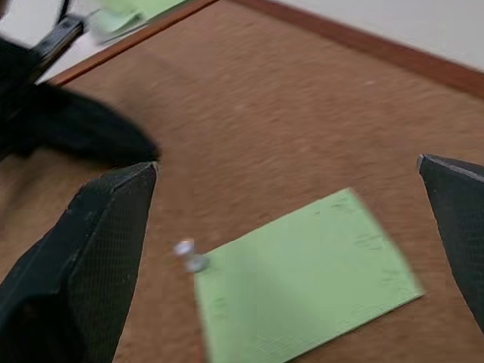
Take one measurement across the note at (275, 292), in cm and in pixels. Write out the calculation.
Real size ~ 7.6 cm
Edges: (205, 327), (389, 238)
Size in the image = sqrt((389 - 205)**2 + (327 - 238)**2) = 204 px
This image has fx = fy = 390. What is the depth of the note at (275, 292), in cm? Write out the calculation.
Distance from the camera = focal length * real size / size in the image = 390 * 7.6 / 204 = 14.5 cm
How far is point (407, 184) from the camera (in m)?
0.16
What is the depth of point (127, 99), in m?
0.26
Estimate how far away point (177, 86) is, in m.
0.26
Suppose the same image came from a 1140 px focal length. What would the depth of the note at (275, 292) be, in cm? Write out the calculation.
Distance from the camera = focal length * real size / size in the image = 1140 * 7.6 / 204 = 42.5 cm
